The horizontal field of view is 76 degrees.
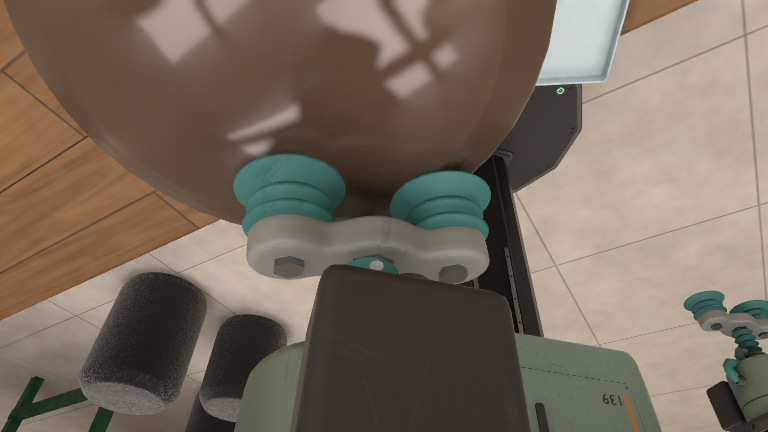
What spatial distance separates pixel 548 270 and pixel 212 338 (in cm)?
188.1

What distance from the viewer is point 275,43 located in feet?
0.368

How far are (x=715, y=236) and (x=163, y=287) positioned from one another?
2.446 m

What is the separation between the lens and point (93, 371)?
2.007 metres

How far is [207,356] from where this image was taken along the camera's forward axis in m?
2.959

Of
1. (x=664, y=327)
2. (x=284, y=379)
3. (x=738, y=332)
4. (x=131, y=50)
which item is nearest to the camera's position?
(x=284, y=379)

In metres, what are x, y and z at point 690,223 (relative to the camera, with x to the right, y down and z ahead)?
(1.254, 0.031, 1.998)

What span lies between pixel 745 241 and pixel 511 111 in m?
2.438

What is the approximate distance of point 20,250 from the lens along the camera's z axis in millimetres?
952

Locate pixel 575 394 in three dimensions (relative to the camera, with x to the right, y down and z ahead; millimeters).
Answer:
(281, 262, 718)

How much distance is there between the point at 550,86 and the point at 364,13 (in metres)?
1.292

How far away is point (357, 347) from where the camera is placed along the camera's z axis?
6.7 cm

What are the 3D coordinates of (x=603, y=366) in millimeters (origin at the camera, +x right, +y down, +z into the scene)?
(344, 236, 767)

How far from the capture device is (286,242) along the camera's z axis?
12.5 cm

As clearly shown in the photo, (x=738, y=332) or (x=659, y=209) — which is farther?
(x=659, y=209)

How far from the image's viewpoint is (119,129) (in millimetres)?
137

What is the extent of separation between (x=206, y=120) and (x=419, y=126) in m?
0.056

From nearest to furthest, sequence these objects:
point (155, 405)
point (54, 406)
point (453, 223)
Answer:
point (453, 223), point (155, 405), point (54, 406)

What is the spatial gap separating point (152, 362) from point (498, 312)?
230.5cm

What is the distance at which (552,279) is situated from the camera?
90.45 inches

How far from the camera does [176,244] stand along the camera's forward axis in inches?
86.86

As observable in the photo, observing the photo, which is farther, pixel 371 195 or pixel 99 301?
pixel 99 301

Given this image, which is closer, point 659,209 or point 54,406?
point 659,209
